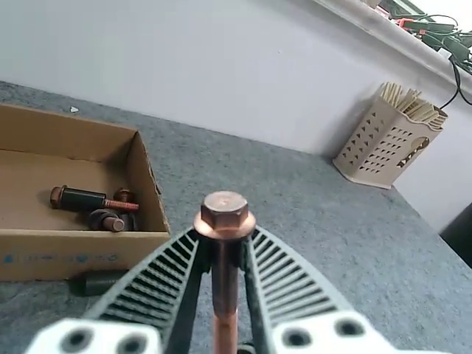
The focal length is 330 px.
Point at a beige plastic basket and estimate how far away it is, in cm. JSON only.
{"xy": [387, 140], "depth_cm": 64.6}
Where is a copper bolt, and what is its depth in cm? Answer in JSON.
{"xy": [225, 220], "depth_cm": 11.4}
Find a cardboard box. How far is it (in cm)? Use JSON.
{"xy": [49, 150], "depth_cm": 33.3}
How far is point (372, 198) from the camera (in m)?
0.659
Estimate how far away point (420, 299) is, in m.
0.453
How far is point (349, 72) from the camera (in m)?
0.589
